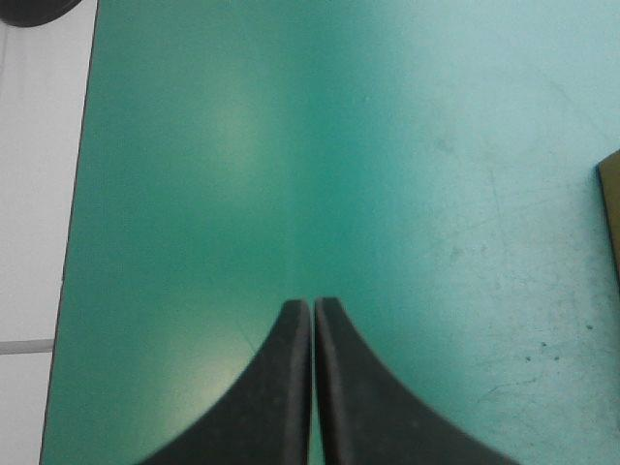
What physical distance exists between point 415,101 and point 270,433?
1.138 ft

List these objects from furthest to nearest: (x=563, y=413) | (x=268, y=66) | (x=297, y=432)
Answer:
(x=268, y=66)
(x=563, y=413)
(x=297, y=432)

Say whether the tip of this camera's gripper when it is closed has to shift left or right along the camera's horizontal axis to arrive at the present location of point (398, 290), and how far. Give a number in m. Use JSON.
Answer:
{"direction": "right", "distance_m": 0.065}

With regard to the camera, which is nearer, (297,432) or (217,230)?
(297,432)

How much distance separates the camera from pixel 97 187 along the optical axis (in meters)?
0.432

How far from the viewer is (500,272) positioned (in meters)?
0.330

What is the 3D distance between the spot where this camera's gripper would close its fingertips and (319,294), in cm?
24.0

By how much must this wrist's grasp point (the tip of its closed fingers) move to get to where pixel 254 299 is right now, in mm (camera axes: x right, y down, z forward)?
(-42, 39, 250)

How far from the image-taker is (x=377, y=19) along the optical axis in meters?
0.412

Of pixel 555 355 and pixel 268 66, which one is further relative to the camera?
pixel 268 66

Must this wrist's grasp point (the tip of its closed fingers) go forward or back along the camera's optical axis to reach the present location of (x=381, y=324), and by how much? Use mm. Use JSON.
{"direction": "forward", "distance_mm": 222}

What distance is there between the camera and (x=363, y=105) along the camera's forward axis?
391mm

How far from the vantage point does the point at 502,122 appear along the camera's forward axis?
35.8cm

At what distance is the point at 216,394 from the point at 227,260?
100 mm

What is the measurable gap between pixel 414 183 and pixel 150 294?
0.747ft

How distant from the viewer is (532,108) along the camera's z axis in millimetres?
356

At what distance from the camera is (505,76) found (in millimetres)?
368

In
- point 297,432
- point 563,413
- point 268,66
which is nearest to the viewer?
point 297,432

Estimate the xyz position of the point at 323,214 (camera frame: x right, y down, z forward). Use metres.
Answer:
(0.013, 0.005, 0.374)

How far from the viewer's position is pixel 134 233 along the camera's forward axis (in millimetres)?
410

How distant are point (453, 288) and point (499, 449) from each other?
4.05 inches

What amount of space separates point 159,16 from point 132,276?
0.840 ft

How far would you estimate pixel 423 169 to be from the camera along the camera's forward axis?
362mm

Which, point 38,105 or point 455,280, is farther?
point 38,105

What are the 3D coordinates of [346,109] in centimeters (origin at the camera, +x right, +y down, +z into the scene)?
(3.3, -8.1, 39.4)

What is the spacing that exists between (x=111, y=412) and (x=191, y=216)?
162 mm

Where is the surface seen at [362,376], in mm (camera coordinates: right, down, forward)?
(10, 28, 81)
